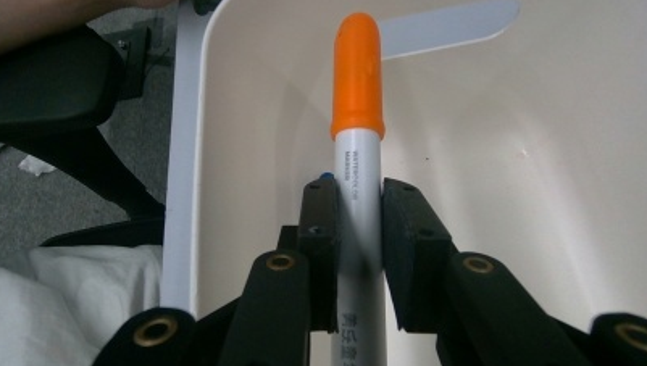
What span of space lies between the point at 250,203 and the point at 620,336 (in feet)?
0.354

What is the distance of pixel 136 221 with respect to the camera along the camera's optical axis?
19.10 inches

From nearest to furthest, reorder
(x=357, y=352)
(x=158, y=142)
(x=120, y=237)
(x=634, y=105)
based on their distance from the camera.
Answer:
(x=357, y=352), (x=634, y=105), (x=120, y=237), (x=158, y=142)

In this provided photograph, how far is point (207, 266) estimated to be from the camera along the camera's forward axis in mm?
94

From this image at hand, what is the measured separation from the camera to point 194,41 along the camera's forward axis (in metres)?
0.319

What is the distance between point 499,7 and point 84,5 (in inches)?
12.50

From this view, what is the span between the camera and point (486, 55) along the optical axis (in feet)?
0.607

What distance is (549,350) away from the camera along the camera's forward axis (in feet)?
0.159

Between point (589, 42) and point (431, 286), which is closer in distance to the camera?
point (431, 286)

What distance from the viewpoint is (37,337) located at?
27.8 centimetres

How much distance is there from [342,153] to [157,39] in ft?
4.628

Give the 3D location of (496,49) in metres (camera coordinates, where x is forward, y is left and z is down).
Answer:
(0.182, -0.090, -0.070)

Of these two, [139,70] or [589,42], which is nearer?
[589,42]

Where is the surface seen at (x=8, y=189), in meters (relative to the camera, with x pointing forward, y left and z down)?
(1.108, 1.000, 0.021)

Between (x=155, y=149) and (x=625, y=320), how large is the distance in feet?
3.915

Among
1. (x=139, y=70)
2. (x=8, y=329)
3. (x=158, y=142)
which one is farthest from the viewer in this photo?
(x=139, y=70)

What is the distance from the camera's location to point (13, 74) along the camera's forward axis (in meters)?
0.286

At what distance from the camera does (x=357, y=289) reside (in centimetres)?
8.9

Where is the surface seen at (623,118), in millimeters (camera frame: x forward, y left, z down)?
(168, -145, -31)

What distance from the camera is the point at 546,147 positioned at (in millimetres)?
223

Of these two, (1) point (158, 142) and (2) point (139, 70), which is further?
(2) point (139, 70)

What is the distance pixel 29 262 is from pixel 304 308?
436mm

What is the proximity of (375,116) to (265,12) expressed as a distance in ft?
0.211
